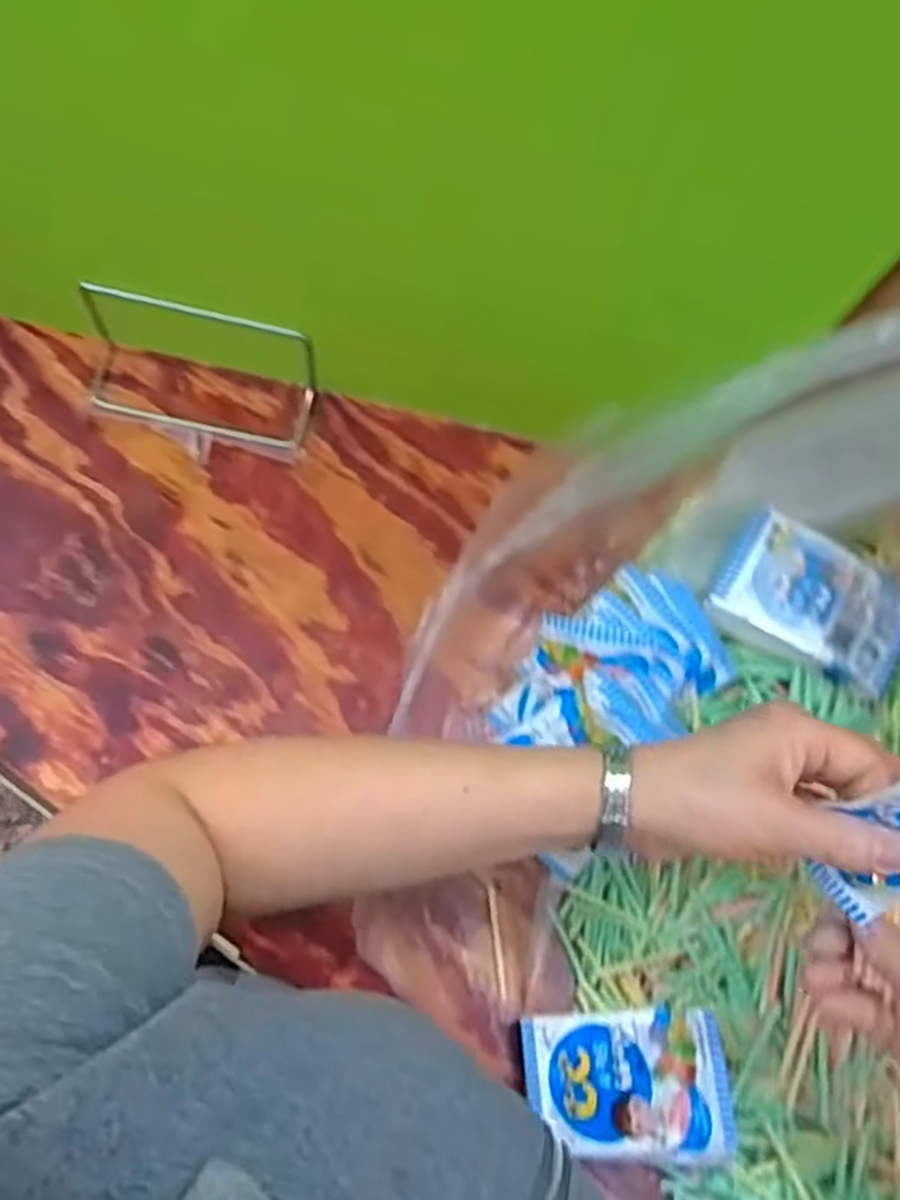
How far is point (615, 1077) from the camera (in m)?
0.47
